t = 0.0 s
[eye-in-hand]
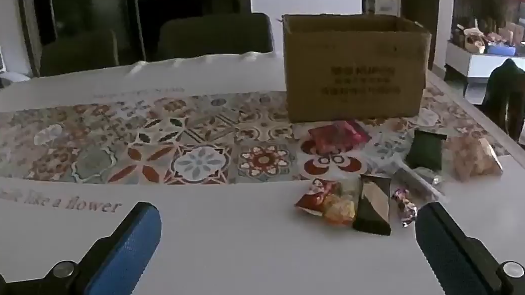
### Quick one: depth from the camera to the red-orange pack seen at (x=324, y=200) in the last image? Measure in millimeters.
323 millimetres

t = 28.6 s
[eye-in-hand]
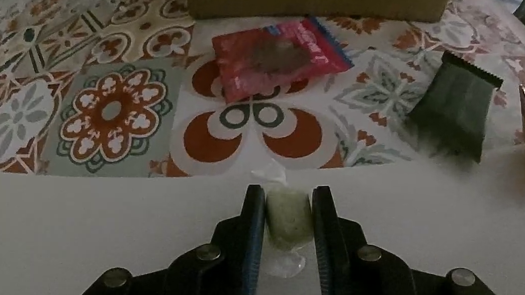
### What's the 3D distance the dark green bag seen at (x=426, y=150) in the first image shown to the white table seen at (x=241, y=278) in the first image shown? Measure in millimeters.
297 millimetres

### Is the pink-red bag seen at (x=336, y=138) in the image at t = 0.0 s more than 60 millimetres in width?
no

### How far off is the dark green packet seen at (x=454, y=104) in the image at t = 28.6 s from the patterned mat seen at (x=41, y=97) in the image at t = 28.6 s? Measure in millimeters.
292 millimetres

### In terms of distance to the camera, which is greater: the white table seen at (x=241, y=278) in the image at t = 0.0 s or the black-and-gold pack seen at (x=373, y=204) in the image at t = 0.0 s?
the black-and-gold pack

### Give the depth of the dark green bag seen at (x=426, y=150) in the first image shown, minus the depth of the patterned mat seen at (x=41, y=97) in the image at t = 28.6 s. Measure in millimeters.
222 millimetres

